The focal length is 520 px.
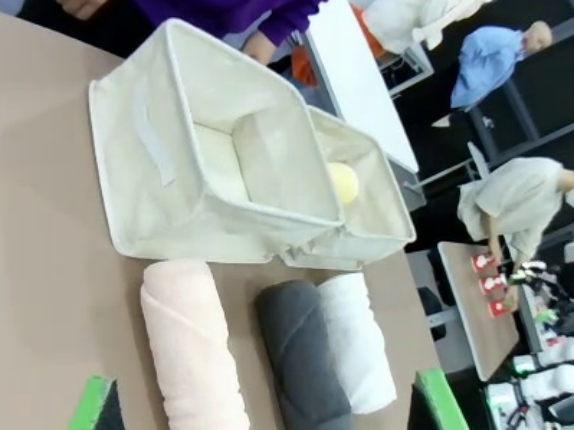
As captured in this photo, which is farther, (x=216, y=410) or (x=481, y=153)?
(x=481, y=153)

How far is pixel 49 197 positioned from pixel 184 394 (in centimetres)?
23.0

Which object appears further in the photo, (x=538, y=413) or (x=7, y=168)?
(x=538, y=413)

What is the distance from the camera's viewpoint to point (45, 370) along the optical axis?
0.390 meters

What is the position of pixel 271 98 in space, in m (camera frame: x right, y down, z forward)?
(-0.022, -0.166, 0.732)

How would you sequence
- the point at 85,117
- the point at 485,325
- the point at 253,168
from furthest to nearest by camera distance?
the point at 485,325
the point at 253,168
the point at 85,117

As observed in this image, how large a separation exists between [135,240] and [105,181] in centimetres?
7.4

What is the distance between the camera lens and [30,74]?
507 millimetres

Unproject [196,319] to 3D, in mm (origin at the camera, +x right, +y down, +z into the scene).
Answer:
(-85, 99, 480)

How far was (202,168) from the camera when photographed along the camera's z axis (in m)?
0.462

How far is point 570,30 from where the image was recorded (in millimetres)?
4341

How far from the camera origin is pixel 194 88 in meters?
0.650

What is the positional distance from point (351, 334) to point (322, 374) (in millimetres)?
140

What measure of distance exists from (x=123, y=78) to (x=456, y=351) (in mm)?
2124

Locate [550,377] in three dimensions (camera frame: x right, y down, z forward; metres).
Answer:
(1.074, 0.640, 1.857)

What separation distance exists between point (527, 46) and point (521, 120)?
1.675 metres

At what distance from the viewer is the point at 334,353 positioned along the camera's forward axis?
0.752 metres

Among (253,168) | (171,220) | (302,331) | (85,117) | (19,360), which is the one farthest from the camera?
(253,168)

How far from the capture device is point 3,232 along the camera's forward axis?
0.410m

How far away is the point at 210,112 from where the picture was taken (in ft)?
2.342

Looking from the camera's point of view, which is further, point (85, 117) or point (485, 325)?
point (485, 325)

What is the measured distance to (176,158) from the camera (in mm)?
485

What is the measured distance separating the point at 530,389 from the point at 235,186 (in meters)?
1.770
